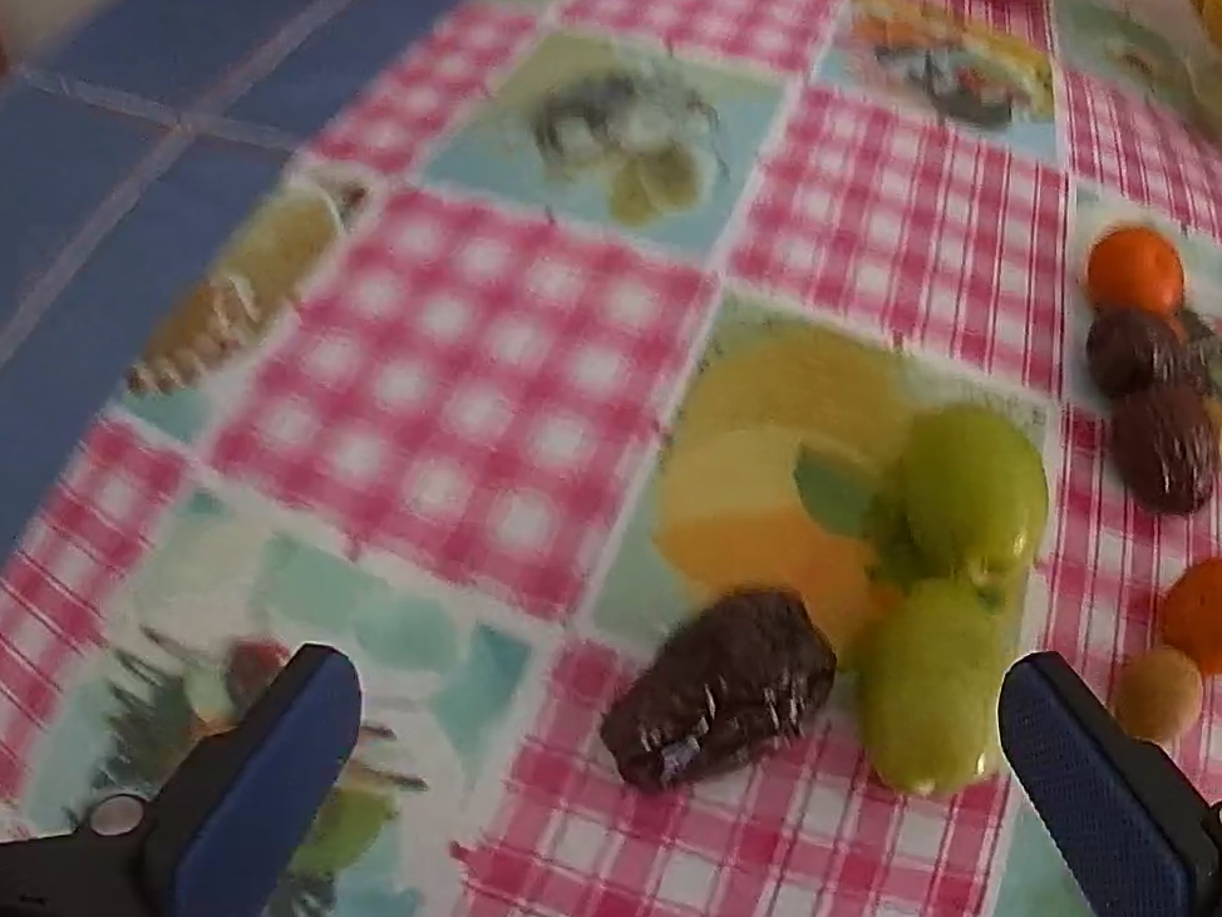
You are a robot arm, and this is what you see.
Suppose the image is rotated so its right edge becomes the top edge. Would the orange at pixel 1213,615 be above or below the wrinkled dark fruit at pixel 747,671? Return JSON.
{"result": "above"}
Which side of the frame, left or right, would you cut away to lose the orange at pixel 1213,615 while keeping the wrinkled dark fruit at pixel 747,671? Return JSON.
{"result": "right"}
